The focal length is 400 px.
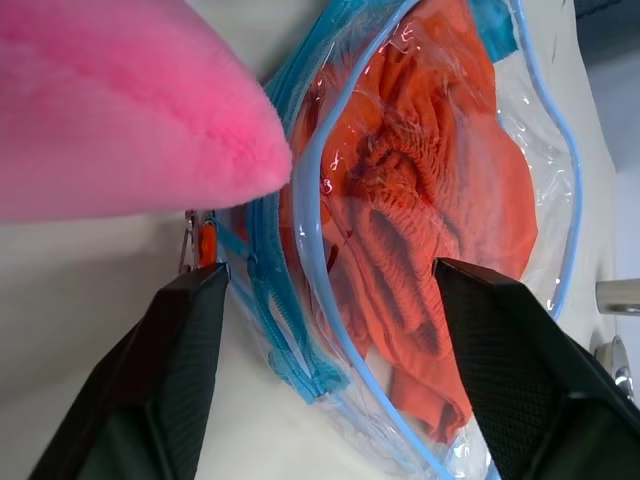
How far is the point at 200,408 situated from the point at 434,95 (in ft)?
0.477

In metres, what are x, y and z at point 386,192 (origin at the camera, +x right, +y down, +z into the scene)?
(0.026, -0.017, 0.141)

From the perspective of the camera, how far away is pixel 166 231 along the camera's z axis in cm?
10.8

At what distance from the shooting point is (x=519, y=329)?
6.6 cm

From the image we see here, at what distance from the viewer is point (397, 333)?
0.155 meters

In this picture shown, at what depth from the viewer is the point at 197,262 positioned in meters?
0.104

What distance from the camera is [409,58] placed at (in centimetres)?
15.3

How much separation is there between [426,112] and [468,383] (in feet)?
0.361

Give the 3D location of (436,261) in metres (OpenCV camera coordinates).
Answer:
(0.032, 0.006, 0.104)

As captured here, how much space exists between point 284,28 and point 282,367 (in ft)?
0.375

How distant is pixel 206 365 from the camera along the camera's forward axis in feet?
0.254

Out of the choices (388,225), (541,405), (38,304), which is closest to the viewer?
(541,405)

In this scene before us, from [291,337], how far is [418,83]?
112mm

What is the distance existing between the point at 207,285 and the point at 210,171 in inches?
1.09

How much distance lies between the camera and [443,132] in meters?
0.162

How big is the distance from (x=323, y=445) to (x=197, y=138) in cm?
12.7

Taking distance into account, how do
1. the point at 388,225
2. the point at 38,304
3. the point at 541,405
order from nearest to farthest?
1. the point at 541,405
2. the point at 38,304
3. the point at 388,225

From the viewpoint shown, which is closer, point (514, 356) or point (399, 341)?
point (514, 356)

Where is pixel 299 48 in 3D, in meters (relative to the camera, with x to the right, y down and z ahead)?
(-0.005, -0.063, 0.129)

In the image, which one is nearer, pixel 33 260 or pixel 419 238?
pixel 33 260

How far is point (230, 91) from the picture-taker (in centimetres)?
6.3

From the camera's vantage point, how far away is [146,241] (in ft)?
0.340

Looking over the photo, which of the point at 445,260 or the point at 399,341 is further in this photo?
the point at 399,341
